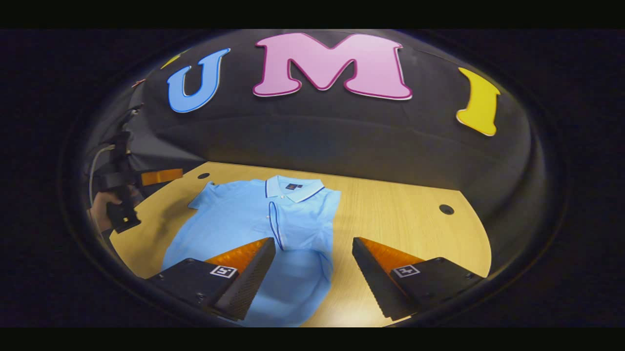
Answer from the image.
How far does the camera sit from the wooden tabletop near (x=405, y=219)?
Maybe 32.1 cm.
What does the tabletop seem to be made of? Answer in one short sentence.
It seems to be made of light-colored wood.
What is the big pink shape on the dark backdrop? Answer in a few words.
The letter M
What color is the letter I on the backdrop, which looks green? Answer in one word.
Yellow
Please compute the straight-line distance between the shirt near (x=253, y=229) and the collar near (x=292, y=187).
About 19.2 cm, straight-line.
